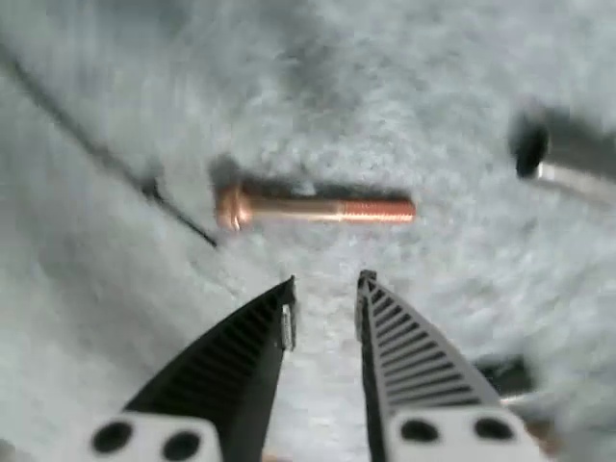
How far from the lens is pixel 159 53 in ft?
0.497

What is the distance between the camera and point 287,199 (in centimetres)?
17.1

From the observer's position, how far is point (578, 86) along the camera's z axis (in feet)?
0.488

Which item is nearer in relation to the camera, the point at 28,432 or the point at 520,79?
the point at 520,79

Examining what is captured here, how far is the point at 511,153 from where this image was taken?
160 millimetres

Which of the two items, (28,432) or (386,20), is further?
(28,432)

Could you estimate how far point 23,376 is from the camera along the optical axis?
22.8cm

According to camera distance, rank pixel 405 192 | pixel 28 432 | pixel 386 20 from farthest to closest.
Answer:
pixel 28 432
pixel 405 192
pixel 386 20

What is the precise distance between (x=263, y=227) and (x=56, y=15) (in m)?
0.103

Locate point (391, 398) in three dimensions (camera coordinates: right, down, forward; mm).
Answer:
(15, 31, 79)

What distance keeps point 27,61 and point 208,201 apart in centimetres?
8.0

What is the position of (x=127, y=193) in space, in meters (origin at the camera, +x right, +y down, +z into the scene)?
(-0.074, -0.014, 0.176)

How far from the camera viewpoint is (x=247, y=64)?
15.1 cm

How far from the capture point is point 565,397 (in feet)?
0.696

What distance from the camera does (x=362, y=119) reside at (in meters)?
0.158

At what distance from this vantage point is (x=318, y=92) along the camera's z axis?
15.4 centimetres

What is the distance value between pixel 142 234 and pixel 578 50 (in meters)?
0.176

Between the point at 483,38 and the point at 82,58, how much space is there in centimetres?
13.8

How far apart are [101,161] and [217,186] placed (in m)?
0.046

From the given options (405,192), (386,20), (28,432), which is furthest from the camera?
(28,432)

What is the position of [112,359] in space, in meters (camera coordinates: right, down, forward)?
(-0.099, 0.065, 0.219)

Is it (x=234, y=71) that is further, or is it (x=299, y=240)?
(x=299, y=240)

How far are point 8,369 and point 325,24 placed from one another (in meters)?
0.230
